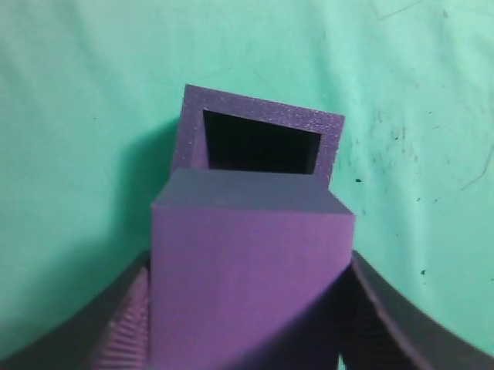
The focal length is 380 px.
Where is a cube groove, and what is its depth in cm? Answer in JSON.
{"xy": [262, 146], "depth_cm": 25.6}
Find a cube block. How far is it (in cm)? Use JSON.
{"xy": [252, 277], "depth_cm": 10.2}
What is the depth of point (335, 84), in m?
0.258
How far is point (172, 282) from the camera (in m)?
0.101
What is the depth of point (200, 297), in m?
0.102
